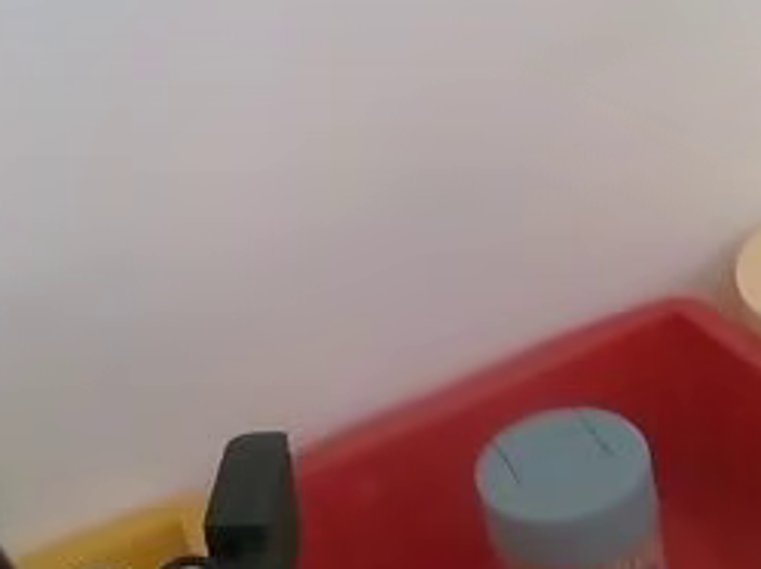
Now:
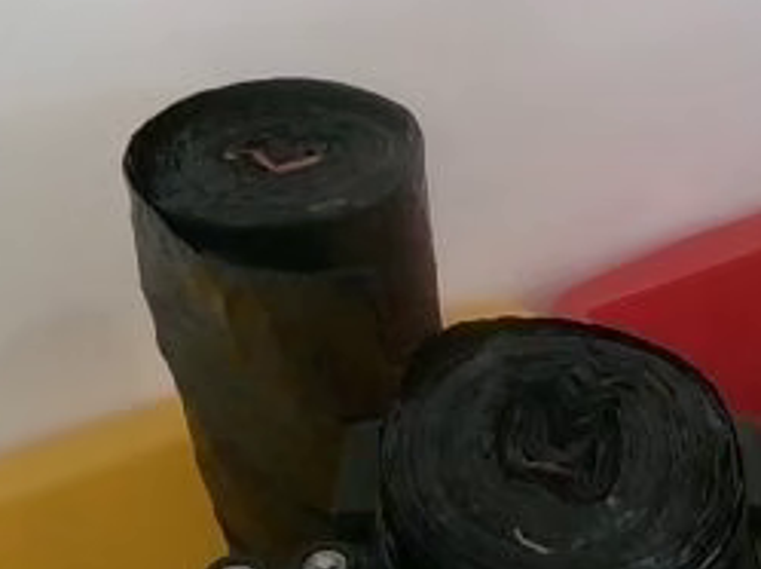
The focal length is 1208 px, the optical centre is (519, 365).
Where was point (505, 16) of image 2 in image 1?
[104, 286]
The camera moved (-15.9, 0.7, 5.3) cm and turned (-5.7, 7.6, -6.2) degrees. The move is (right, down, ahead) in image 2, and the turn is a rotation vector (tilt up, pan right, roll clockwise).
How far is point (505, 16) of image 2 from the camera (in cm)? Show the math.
In image 1: (104, 286)
Lens distortion: small
With the camera's turn undone = (104, 286) rotated by (5.7, -7.6, 6.2) degrees = (-73, 99)
Shift in x = -73 - 505 = -578 px
Pixels from centre = -73 - 519 = -592 px
Depth = (focal length × move right - pixels from centre × move ahead) / shift = (1208 × (-15.9) - (-592) × 5.3) / (-578) = (-19207.2 - (-3137.6)) / (-578) = -16069.6 / (-578) = 27.8 cm
